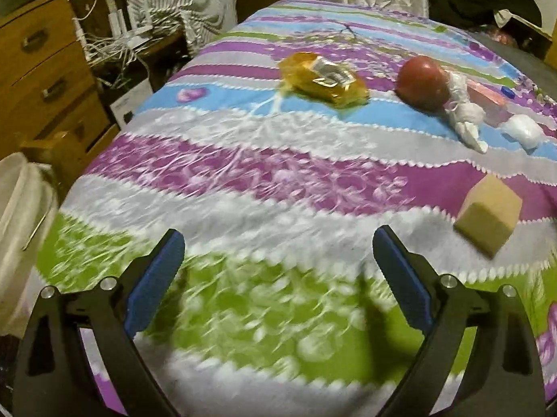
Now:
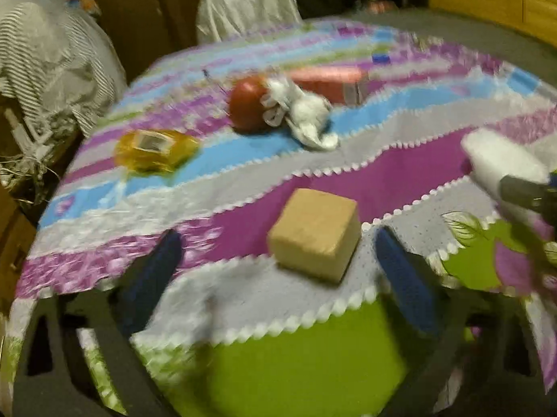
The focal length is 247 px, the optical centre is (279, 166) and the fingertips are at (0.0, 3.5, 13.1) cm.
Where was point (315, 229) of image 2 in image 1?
[503, 207]
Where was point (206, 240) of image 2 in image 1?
[393, 184]
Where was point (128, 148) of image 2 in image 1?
[298, 66]
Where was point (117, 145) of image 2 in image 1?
[283, 59]
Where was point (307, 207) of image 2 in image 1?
[496, 190]
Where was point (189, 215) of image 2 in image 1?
[372, 156]
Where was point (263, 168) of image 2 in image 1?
[434, 143]
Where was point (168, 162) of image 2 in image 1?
[344, 98]
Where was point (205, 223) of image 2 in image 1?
[389, 169]
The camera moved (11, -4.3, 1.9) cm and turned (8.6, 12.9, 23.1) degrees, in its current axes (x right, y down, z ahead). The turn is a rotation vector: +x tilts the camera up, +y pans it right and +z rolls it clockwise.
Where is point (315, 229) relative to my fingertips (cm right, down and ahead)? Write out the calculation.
Match in image 1: (503, 207)
Lens distortion: too large to triangulate
Estimated depth ≈ 12.9 cm
Right of the camera = (x − centre x) × depth ÷ focal length = (315 − 279) × 12.9 ÷ 247 = 1.9 cm
Down from the camera = (y − centre y) × depth ÷ focal length = (229 − 166) × 12.9 ÷ 247 = 3.3 cm
From the fingertips = (right, down, depth) − fingertips = (1.9, 3.3, 12.9) − (0.0, 3.5, 13.1) = (1.9, -0.2, -0.2) cm
Is that point where the fingertips would close? yes
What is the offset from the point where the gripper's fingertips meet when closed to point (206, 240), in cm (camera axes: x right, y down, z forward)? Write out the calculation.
Match in image 1: (393, 184)
Lens distortion: too large to triangulate
Estimated depth ≈ 17.7 cm
Right of the camera ≈ -5.6 cm
Down from the camera ≈ 5.7 cm
From the fingertips = (right, down, depth) − fingertips = (-5.6, 5.7, 17.7) − (0.0, 3.5, 13.1) = (-5.6, 2.2, 4.6) cm
Is that point where the fingertips would close? no
